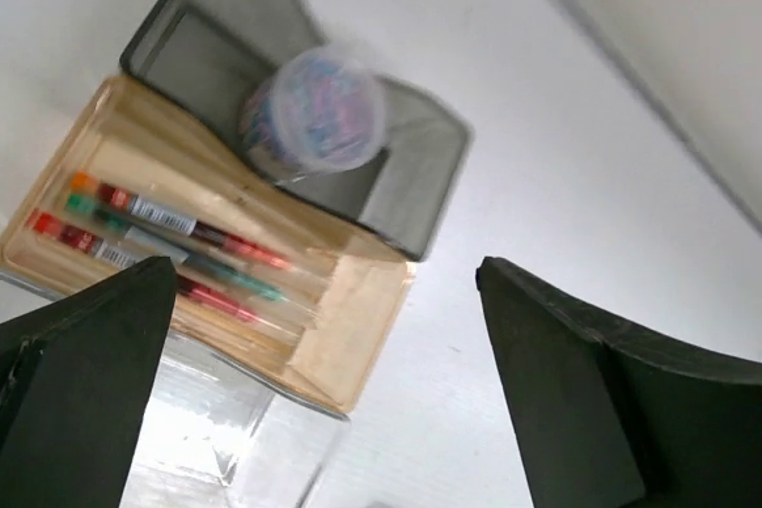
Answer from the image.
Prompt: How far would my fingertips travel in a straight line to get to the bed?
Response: This image doesn't seem to have a bed in it.

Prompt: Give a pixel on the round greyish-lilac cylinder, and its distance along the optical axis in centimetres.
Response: (314, 126), 25.1 centimeters

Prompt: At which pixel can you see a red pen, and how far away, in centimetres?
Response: (101, 250), 24.3 centimeters

